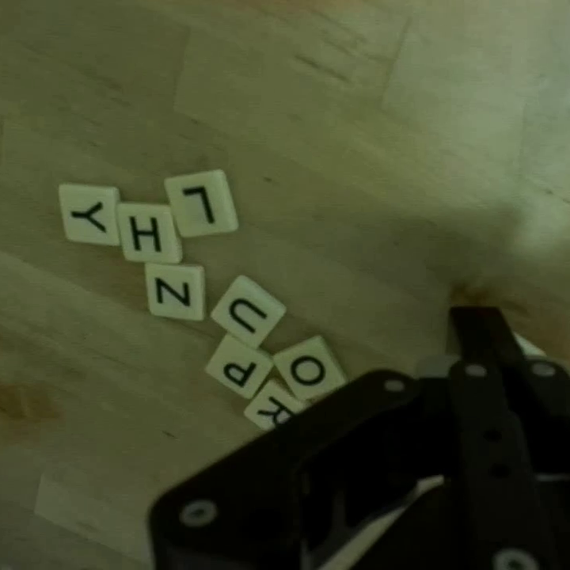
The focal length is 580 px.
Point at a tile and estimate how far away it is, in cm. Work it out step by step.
Pixel: (199, 192)
Edge pixels: (195, 174), (208, 235)
Span in the image = sqrt((208 - 195)^2 + (235 - 174)^2) = 62 px
True span: about 1.8 cm
Distance = focal length * true span / span in the image = 580 * 1.8 / 62 = 16.8 cm
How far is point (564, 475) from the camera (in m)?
0.100
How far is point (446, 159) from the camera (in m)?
0.160
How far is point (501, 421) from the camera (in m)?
0.101
